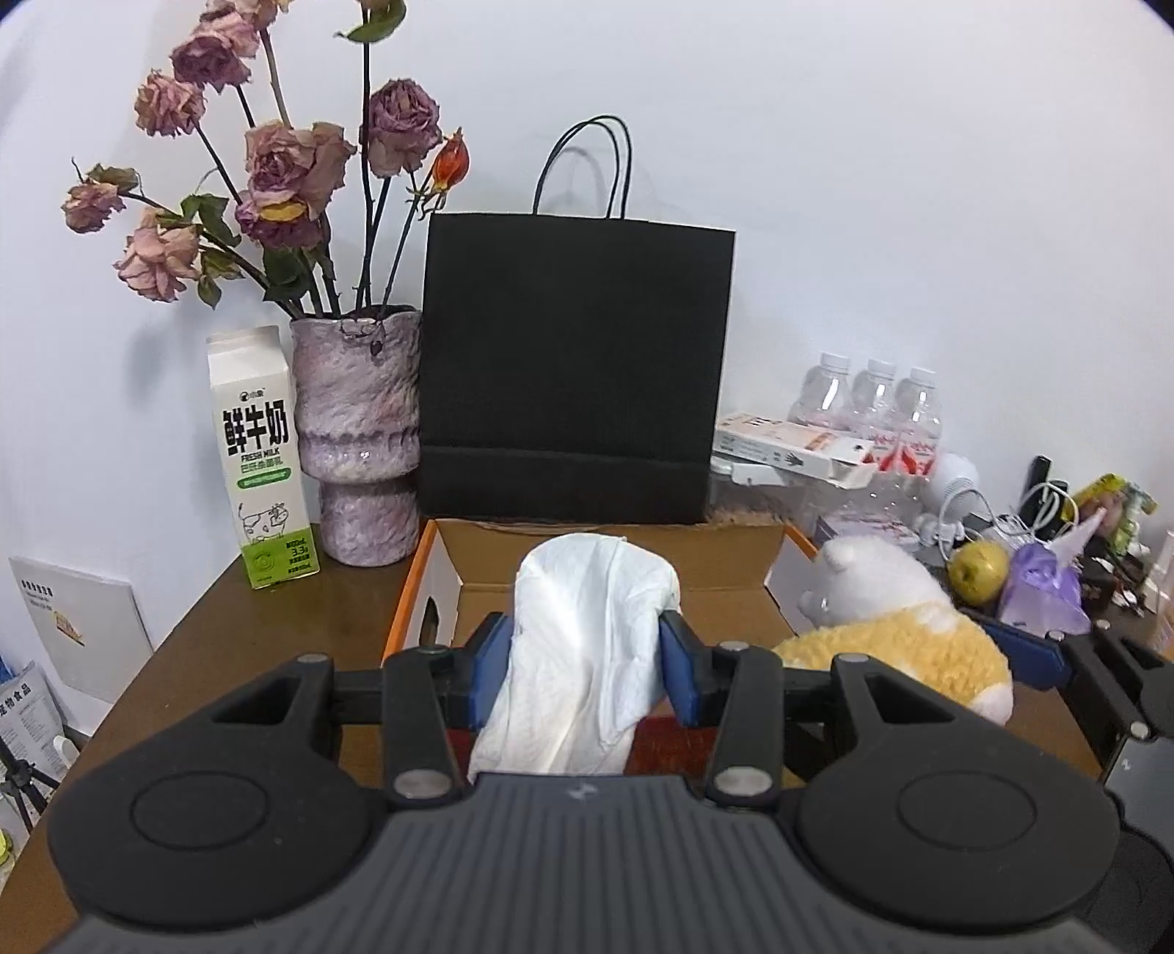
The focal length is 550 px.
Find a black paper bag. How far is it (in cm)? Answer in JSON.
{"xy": [572, 343], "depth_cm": 44.2}
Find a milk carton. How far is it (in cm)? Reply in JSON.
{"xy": [246, 362], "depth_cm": 40.1}
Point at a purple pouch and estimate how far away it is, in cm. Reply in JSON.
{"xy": [1041, 594], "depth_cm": 39.4}
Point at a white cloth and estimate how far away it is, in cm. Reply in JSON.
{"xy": [580, 684], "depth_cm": 13.3}
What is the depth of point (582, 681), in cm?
13.4
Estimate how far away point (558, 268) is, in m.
0.42
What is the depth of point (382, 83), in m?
0.43
